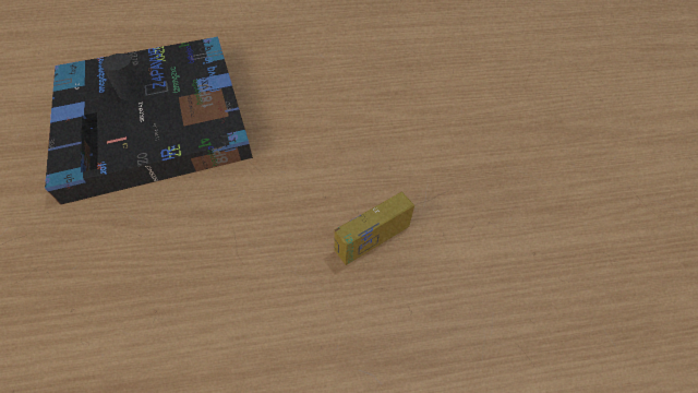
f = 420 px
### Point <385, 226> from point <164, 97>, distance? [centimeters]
20.1 centimeters.

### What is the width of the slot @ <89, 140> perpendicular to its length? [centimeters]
1.1 centimeters.

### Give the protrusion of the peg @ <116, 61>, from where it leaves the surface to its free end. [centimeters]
2.8 centimeters.

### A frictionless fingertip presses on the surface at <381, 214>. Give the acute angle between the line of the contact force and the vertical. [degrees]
0°.

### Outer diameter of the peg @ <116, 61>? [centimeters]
2.0 centimeters.

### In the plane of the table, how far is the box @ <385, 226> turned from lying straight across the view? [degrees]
34°.

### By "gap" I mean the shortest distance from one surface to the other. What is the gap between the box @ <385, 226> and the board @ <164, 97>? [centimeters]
10.0 centimeters.

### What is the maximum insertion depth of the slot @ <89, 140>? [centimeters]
1.3 centimeters.

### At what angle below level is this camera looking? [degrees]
54°.

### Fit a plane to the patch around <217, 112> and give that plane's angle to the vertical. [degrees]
90°.

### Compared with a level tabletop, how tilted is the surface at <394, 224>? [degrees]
89°.

